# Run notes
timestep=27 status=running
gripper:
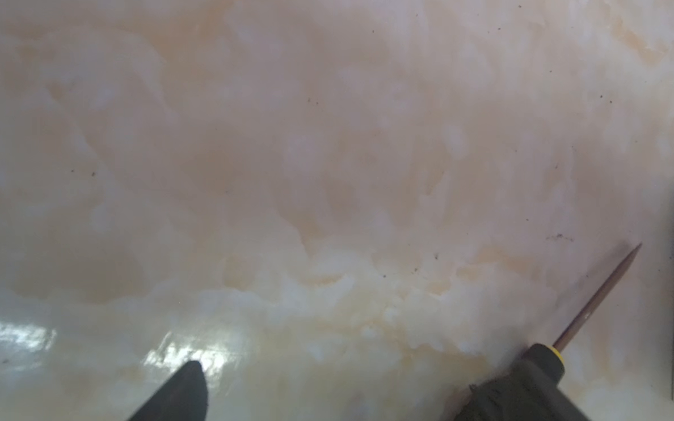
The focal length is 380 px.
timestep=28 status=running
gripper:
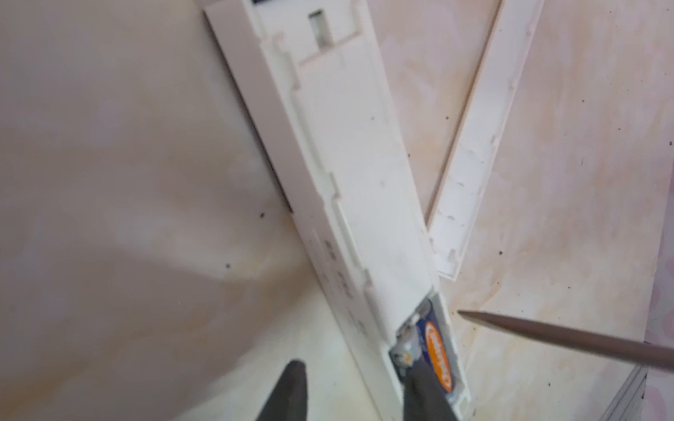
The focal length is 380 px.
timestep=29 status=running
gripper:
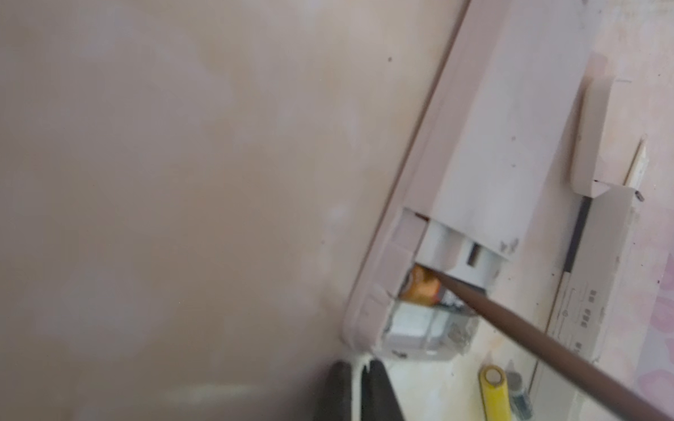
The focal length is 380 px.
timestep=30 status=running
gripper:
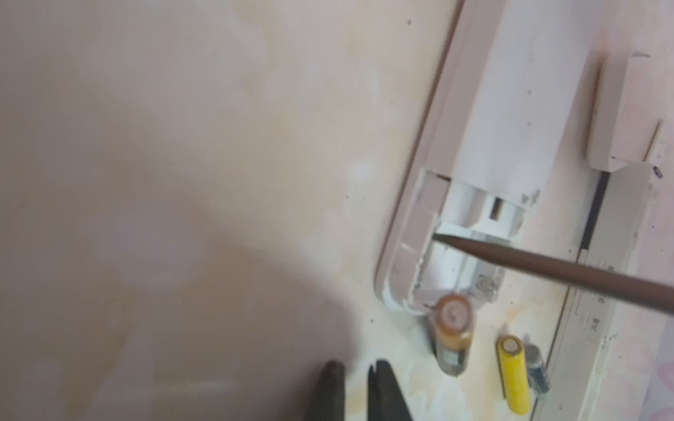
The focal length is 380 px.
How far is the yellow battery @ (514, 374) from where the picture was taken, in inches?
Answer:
6.7 in
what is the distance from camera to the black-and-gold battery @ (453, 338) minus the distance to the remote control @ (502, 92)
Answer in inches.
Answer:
0.8 in
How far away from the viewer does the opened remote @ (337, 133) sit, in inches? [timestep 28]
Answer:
3.3 in
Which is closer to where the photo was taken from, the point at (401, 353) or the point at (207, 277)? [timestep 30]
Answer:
the point at (207, 277)
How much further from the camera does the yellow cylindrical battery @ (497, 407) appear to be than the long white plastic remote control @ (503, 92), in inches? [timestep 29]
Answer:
3.1 in
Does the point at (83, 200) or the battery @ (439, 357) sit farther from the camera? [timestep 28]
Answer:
the battery @ (439, 357)
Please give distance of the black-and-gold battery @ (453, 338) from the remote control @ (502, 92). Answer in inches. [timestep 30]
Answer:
2.6 in
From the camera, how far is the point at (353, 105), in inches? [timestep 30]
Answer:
3.2 in
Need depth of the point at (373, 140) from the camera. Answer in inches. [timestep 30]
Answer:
3.5 in
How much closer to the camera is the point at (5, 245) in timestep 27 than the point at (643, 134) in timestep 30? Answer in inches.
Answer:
5.4 in
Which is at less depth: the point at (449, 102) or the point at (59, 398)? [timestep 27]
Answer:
the point at (59, 398)
